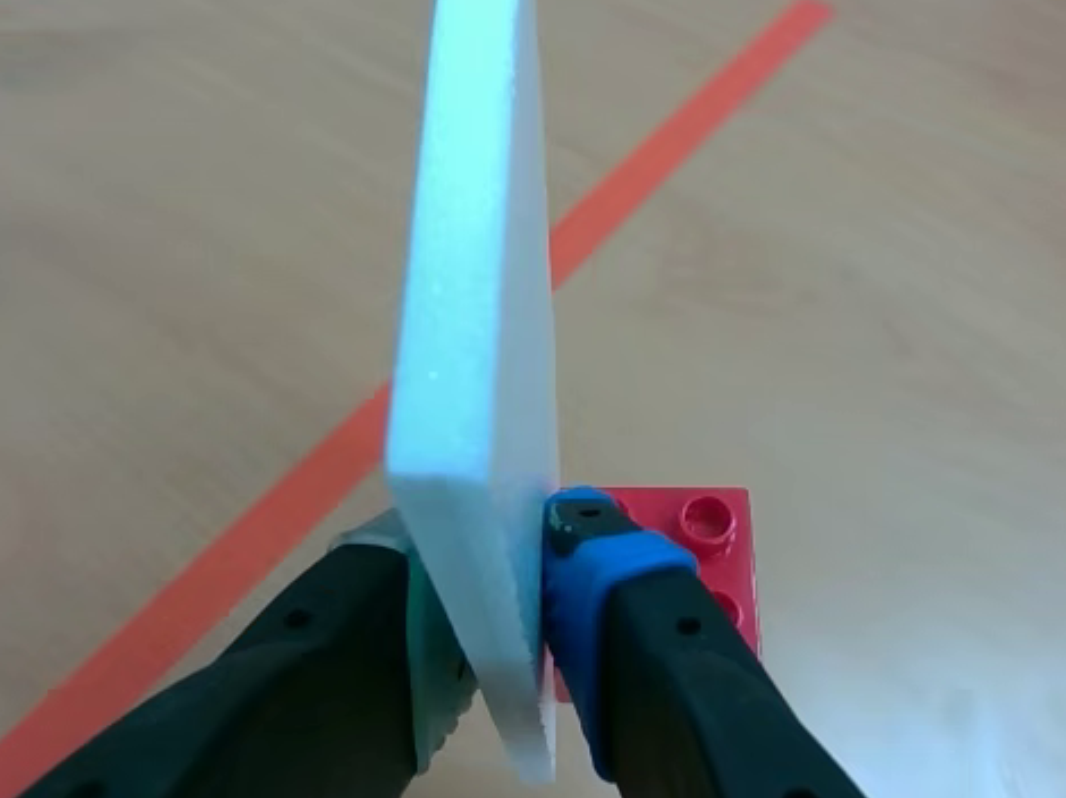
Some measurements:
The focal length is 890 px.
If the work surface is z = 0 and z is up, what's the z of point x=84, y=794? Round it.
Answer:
17 cm.
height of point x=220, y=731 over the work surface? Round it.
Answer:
16 cm.
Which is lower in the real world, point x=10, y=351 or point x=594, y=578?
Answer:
Point x=10, y=351.
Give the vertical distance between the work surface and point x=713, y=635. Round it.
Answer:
15 cm.
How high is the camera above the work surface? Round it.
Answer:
24 cm.
